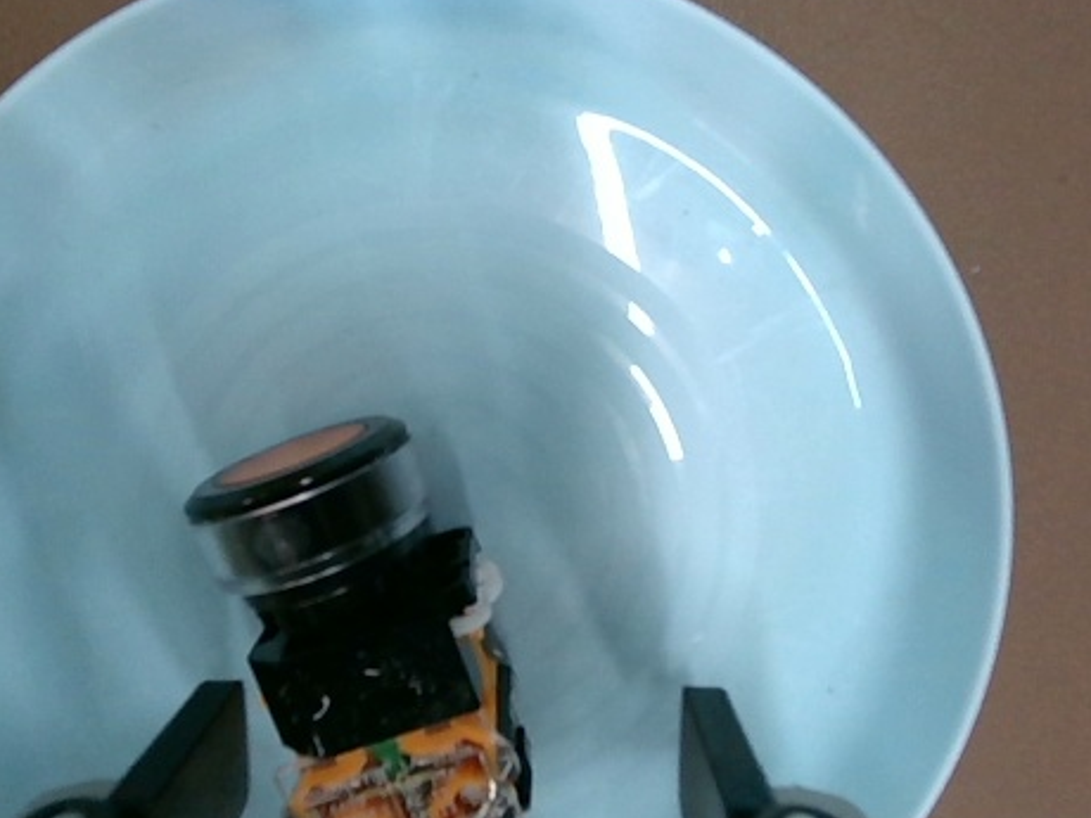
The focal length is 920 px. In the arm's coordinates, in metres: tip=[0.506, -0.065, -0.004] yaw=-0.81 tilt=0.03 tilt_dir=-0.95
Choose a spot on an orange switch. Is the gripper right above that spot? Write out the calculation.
Orange switch: pixel (361, 660)
Where the gripper would land: (471, 724)
Gap right in the picture ≈ -0.015 m
Gap up in the picture ≈ 0.024 m
Picture right, in the arm's axes = (cos(yaw), sin(yaw)) = (cos(-0.81), sin(-0.81)) = (0.689, -0.724)
Picture up, in the arm's axes = (-sin(yaw), cos(yaw)) = (0.724, 0.689)
Move = gap right × picture right + gap up × picture up = -0.015 × (0.689, -0.724) + 0.024 × (0.724, 0.689) = (0.007, 0.027) m
New position = tip + move = (0.506, -0.065) + (0.007, 0.027) = (0.513, -0.038) m
Length of the move = √(0.007² + 0.027²) = 0.028 m
Lined up (within 0.02 m)? 0.028 ≥ 0.02, so no
